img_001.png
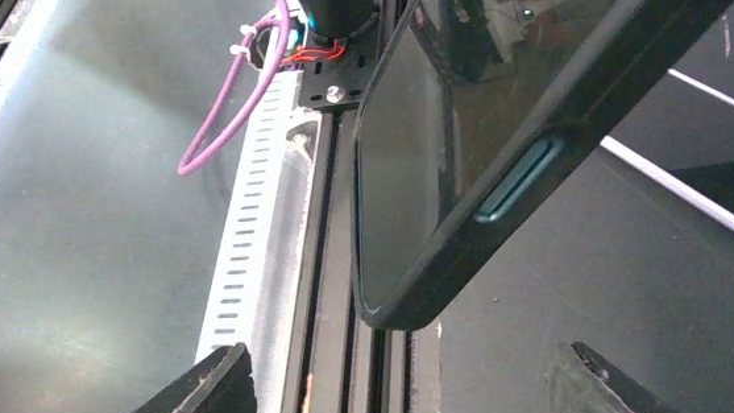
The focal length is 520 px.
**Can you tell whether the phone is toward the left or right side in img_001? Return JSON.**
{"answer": "right"}

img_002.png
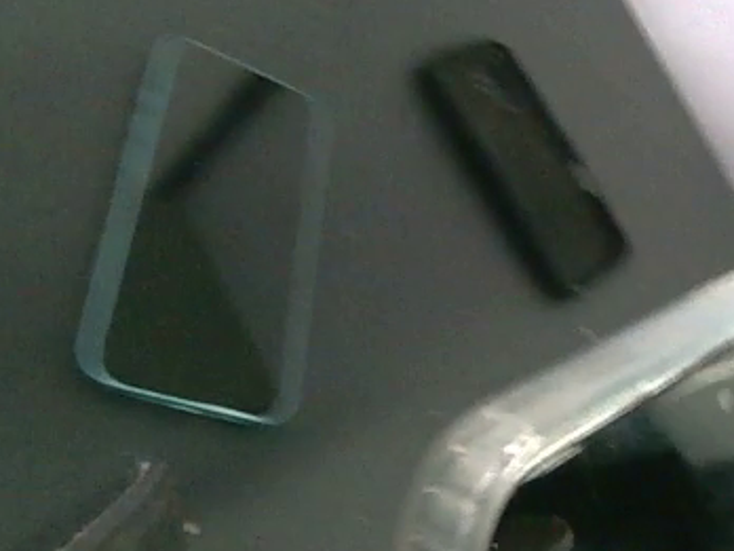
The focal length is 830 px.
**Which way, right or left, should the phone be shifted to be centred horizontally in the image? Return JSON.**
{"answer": "left"}

